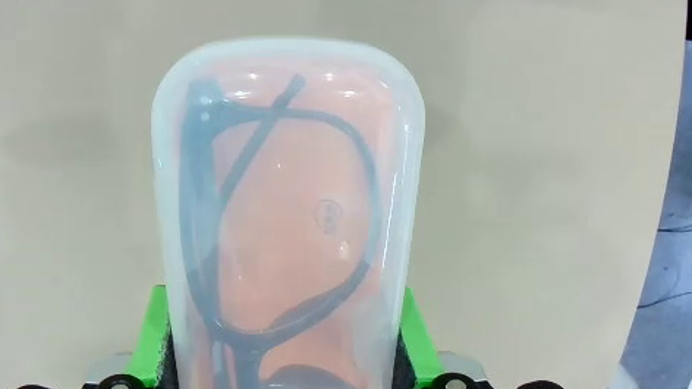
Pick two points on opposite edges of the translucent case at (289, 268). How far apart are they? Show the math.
Actual span: about 5.5 cm
Edge pixels: (166, 273), (406, 265)
Apparent span = sqrt((406 - 166)^2 + (273 - 265)^2) = 240 px
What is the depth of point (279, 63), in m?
0.11
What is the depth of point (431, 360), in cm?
11.4
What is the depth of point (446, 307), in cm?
32.7
